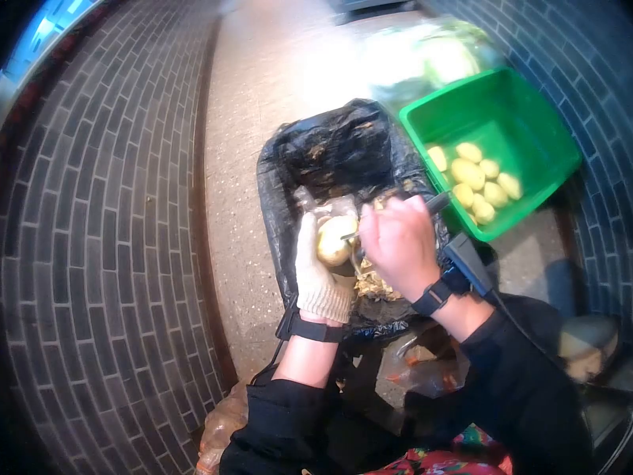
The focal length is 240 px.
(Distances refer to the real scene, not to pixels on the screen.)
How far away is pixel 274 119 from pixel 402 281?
102.4 cm

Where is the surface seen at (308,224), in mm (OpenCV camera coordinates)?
(-9, -16, 287)

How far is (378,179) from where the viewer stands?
74.6 cm

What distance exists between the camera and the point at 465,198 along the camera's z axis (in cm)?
63.6

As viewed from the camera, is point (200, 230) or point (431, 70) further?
point (200, 230)

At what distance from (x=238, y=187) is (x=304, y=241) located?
2.766 feet

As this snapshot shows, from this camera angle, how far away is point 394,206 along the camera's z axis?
27.0cm

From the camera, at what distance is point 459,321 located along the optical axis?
0.724ft

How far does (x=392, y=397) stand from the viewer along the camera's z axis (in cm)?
69.7

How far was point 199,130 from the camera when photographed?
3.658 ft

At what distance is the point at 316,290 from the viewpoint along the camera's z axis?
27.7 centimetres

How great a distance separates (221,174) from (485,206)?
3.578 feet

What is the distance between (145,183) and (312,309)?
0.829m

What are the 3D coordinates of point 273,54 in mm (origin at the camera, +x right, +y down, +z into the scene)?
(-278, -1094, 1139)

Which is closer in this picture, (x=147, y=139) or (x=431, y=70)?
(x=431, y=70)

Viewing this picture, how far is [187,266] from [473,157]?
1.099m

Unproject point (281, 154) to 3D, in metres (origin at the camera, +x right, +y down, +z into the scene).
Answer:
(-0.094, -0.217, 0.612)

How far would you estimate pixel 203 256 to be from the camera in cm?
99.6

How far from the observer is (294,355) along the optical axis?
274mm

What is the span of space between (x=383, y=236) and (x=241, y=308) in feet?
2.714
